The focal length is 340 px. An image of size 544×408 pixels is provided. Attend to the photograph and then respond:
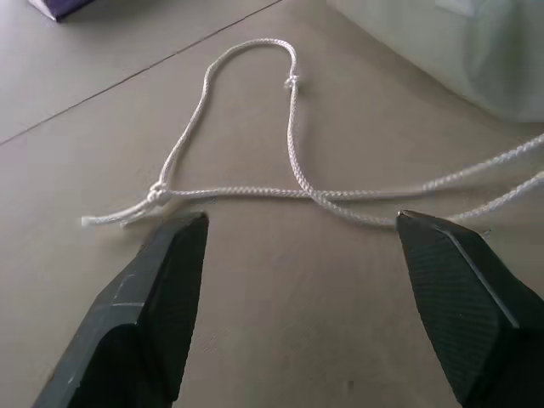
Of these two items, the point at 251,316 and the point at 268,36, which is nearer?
the point at 251,316

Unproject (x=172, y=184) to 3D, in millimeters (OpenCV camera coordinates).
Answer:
(-42, -9, 144)

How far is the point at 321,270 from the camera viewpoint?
0.12 m

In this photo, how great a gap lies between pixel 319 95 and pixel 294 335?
0.11 metres

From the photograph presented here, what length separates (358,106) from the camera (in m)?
0.15

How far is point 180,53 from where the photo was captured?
0.19 meters

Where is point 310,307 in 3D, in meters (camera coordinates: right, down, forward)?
(0.012, 0.033, 0.108)

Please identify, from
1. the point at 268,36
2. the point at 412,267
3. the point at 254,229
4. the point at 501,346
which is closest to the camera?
the point at 501,346

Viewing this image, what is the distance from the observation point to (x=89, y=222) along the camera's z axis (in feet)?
0.45

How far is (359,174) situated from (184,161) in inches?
2.99

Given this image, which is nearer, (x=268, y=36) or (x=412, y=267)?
(x=412, y=267)

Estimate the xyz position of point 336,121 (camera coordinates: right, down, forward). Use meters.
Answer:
(0.029, -0.038, 0.152)

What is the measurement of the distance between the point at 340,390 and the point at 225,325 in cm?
3.9

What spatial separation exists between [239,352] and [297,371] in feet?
0.06

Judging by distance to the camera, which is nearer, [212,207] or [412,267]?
[412,267]

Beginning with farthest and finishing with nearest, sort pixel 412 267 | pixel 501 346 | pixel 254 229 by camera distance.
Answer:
pixel 254 229 > pixel 412 267 > pixel 501 346

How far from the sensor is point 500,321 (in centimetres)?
5.8

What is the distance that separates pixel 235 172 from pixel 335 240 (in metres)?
0.05

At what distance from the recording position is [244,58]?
0.19m

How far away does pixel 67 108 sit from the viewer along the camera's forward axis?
0.595 ft

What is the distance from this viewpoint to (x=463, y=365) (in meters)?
0.07

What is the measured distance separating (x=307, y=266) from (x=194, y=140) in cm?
8.1

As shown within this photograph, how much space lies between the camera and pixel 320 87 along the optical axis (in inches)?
6.50
